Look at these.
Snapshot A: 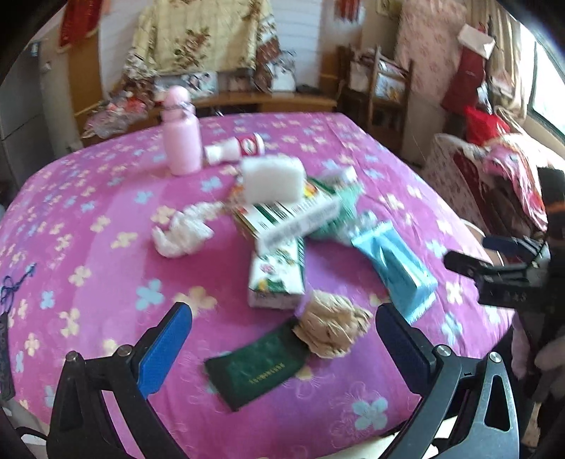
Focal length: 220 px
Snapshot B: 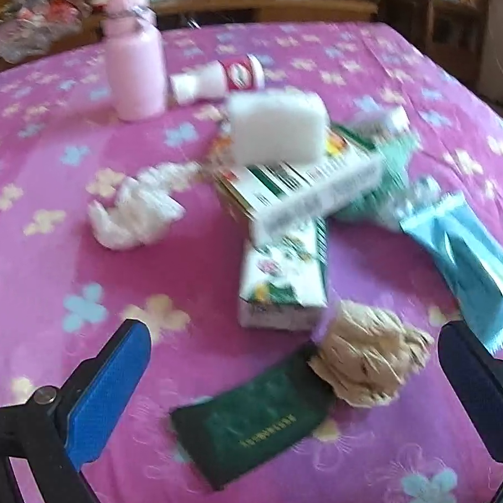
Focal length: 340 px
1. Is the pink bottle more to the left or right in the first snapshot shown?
left
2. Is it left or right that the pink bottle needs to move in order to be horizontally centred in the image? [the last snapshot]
right
